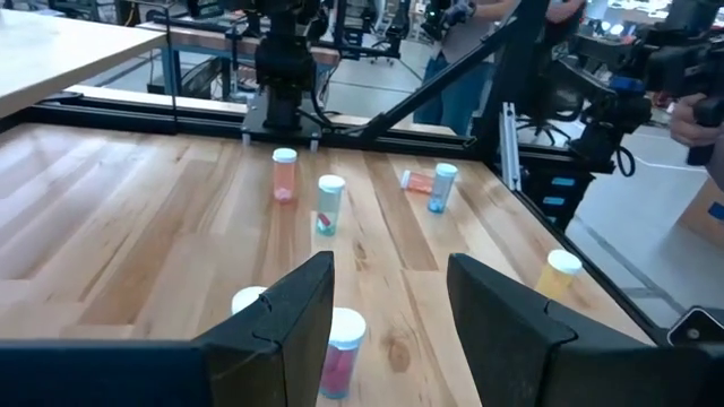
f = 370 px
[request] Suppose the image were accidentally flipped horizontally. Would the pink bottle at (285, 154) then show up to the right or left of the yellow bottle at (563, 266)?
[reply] right
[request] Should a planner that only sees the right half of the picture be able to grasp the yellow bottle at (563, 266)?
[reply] yes
